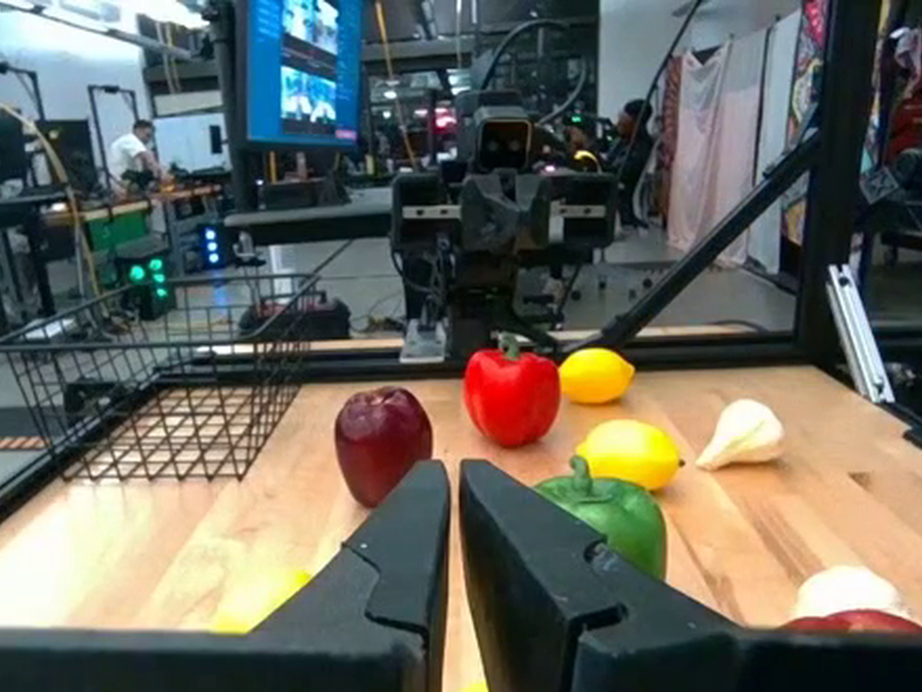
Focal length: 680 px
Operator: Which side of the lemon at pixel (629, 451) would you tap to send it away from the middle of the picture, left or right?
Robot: left
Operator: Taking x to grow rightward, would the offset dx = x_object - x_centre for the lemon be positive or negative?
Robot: positive
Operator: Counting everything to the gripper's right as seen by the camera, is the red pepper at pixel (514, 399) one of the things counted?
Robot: yes
